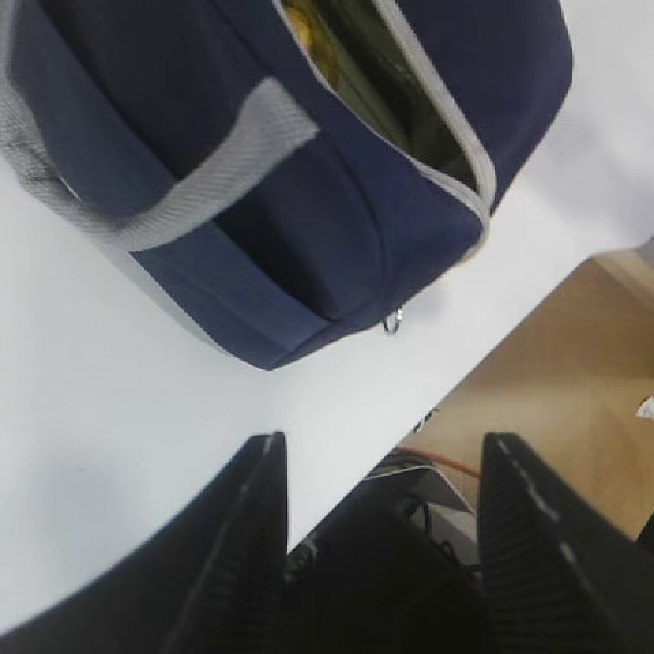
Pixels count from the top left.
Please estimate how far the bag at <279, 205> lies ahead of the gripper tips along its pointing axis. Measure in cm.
14.7 centimetres
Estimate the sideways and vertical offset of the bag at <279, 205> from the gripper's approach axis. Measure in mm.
Left: 39 millimetres / up: 21 millimetres
